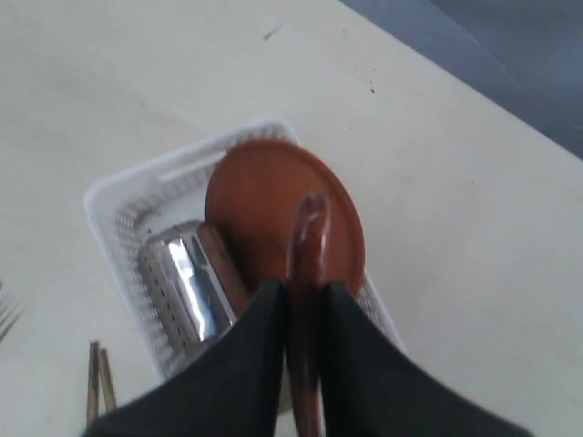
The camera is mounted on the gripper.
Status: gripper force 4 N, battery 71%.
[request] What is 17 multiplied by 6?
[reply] It's 102.
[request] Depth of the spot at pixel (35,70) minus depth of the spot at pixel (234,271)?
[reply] About 3.0 inches
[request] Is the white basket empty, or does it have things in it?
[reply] The white basket has things in it.
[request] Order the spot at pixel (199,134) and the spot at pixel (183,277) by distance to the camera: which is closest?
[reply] The spot at pixel (183,277)
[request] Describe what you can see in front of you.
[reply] A white basket sits on a pale surface, holding a round reddish-brown item and a dark and silvery object. A long reddish item and the dark shape of a gripper are in front of it, with two thin sticks and what look like fork tines off to the left. A grey-blue area fills the top right corner.
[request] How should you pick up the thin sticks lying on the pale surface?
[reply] Pinch them gently around the middle.
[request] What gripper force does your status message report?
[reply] The reported gripper force is 4 N.
